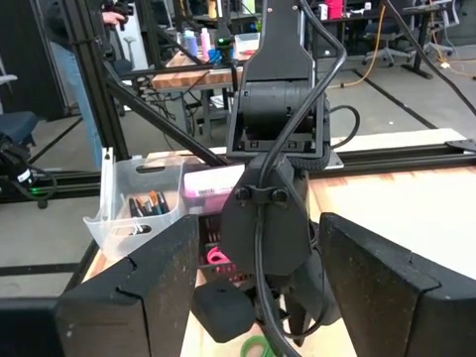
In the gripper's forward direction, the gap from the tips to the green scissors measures 18.1 cm.
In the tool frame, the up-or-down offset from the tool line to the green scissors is 25.0 cm down.
